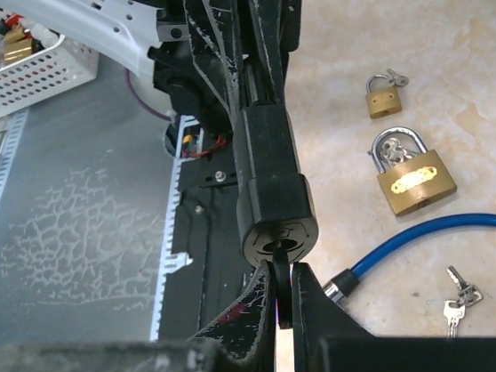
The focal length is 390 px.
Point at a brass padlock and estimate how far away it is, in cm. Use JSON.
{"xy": [418, 181], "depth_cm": 39.1}
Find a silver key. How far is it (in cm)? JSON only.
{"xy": [454, 311], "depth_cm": 35.2}
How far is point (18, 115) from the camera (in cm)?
70.0
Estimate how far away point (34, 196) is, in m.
0.601
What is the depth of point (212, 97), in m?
0.433
